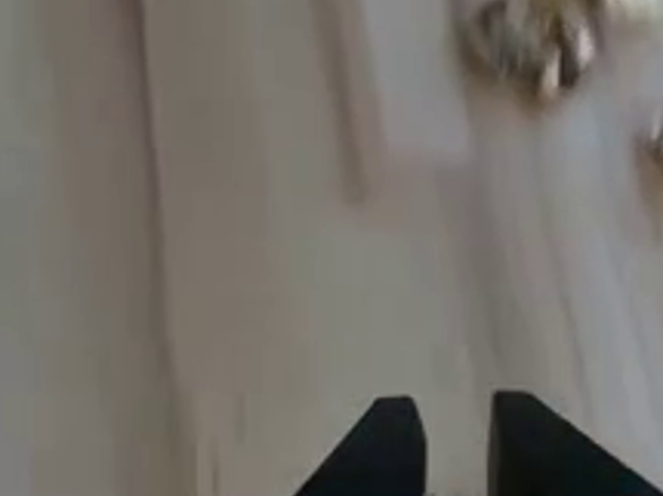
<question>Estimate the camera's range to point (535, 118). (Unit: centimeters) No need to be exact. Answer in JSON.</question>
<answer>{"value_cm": 43}</answer>
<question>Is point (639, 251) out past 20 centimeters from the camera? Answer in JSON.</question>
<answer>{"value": true}</answer>
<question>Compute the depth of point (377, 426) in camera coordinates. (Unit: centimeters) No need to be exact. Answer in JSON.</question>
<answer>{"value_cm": 9}</answer>
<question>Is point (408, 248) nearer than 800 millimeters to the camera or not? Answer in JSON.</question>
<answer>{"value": true}</answer>
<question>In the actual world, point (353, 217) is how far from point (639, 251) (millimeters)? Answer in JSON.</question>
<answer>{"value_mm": 140}</answer>
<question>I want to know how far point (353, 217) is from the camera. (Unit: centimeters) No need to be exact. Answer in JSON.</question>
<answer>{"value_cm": 36}</answer>
